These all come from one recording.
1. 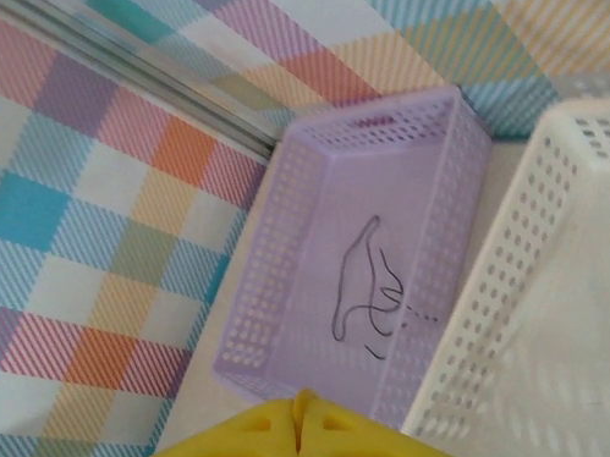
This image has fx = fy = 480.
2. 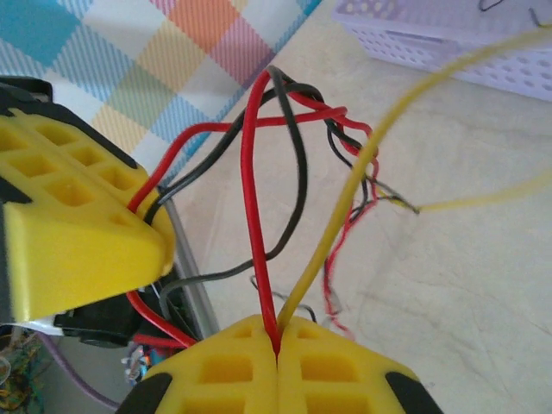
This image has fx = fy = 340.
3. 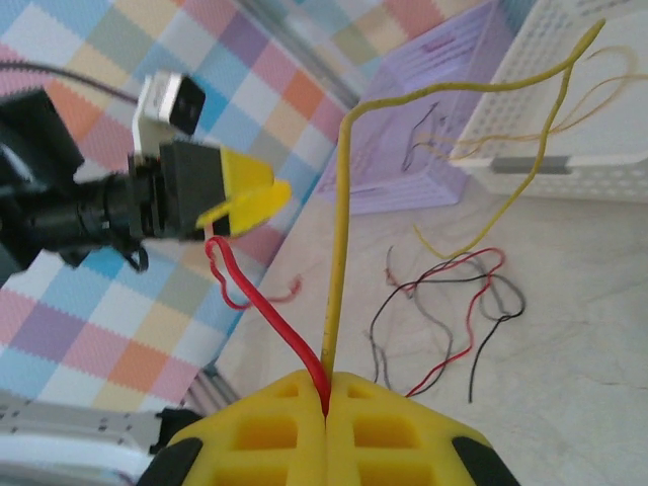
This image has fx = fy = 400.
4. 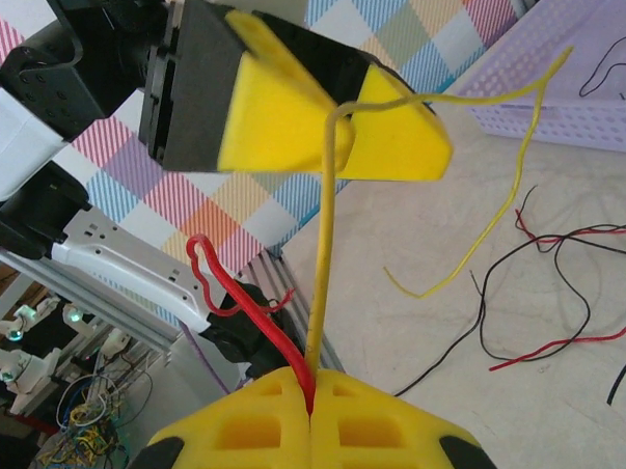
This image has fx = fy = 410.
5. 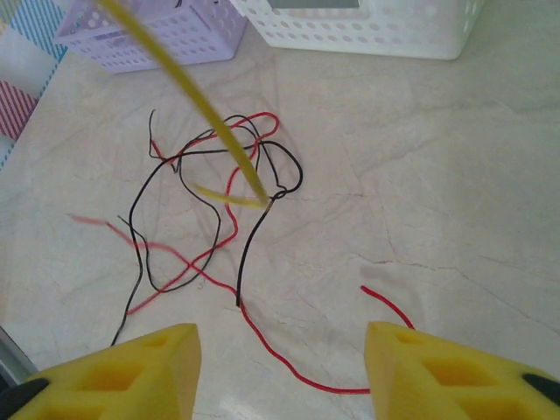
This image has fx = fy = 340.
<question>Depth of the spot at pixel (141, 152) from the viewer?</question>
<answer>16.3 in, roughly.</answer>
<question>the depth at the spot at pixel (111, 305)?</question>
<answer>It's roughly 13.9 in from the lens.</answer>
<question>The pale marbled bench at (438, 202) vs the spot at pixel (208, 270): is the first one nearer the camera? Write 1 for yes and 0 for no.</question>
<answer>1</answer>
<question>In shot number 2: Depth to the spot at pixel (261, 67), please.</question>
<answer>It's about 25.5 in away.</answer>
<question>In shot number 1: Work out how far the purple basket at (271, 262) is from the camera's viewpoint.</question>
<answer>About 24.1 in.</answer>
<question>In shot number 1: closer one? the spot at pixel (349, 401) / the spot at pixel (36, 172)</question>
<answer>The spot at pixel (349, 401) is closest.</answer>
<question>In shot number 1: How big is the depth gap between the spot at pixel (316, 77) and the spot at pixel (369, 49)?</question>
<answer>Around 3.7 in deeper.</answer>
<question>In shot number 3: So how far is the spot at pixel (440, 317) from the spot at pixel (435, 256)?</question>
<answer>Roughly 3.5 in in a straight line.</answer>
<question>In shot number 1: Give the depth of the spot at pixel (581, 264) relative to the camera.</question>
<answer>It's 15.0 in away.</answer>
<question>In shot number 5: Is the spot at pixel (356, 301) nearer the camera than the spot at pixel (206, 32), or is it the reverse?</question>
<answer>Should be the spot at pixel (356, 301).</answer>
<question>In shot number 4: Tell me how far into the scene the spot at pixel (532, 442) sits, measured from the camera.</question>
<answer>Maybe 13.0 in.</answer>
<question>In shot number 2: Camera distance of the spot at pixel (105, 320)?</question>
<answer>14.6 in, roughly.</answer>
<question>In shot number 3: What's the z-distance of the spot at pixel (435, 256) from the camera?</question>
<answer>Estimated at 20.4 in.</answer>
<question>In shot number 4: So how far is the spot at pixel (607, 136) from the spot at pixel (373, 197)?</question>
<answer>Roughly 13.8 in.</answer>
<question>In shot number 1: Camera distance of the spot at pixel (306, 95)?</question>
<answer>23.4 in or so.</answer>
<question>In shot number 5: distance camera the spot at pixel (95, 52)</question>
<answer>Estimated at 17.7 in.</answer>
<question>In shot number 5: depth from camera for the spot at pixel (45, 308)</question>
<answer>I'd estimate 15.9 in.</answer>
